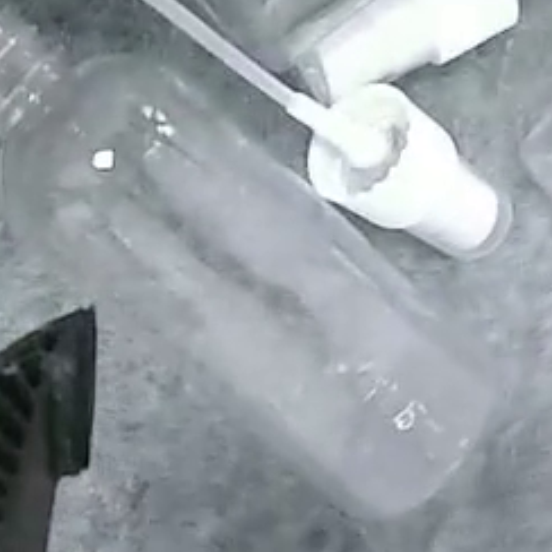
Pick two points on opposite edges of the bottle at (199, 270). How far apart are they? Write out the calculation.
True size ≈ 4.4 cm
Edges: (146, 333), (286, 170)
Size in pixels = √((286 − 146)² + (333 − 170)²) = 215 px
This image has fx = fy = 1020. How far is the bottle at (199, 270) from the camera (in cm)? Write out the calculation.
Distance = focal length × true size ÷ size in pixels = 1020 × 4.4 ÷ 215 = 20.9 cm
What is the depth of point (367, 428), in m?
0.218
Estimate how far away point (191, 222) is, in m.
0.206
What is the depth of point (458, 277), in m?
0.217
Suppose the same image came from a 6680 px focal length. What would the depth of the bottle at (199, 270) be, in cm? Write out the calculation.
Distance = focal length × true size ÷ size in pixels = 6680 × 4.4 ÷ 215 = 136.7 cm
